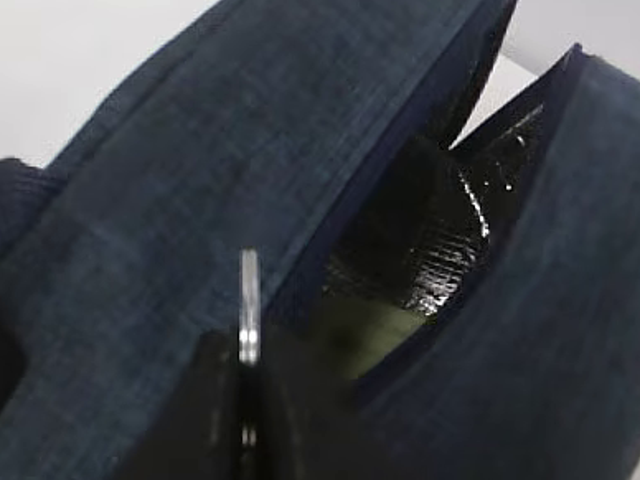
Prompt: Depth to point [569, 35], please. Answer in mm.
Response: Roughly 458 mm from the viewpoint.

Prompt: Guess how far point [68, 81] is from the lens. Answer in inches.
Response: 17.7 in or so.

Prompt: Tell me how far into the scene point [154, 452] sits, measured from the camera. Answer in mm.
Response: 84 mm, roughly.

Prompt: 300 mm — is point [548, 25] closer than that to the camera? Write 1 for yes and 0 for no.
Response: 0

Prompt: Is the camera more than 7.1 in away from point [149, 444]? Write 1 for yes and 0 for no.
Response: 0

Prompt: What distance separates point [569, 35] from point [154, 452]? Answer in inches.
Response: Estimated: 16.8 in.

